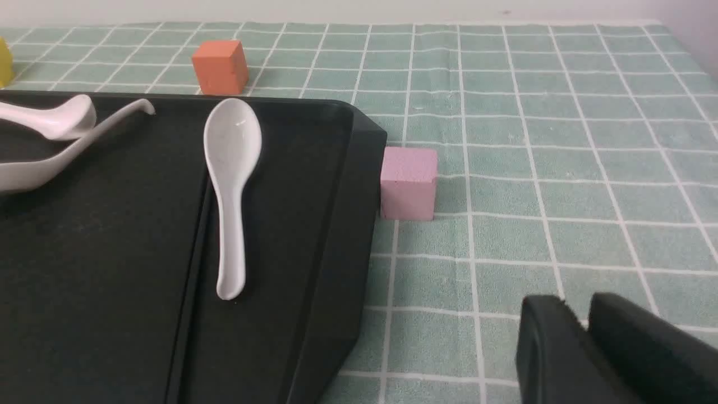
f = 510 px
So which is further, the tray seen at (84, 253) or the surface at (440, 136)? the surface at (440, 136)
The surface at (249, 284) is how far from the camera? 28.5 cm
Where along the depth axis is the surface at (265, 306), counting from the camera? 27.4 cm
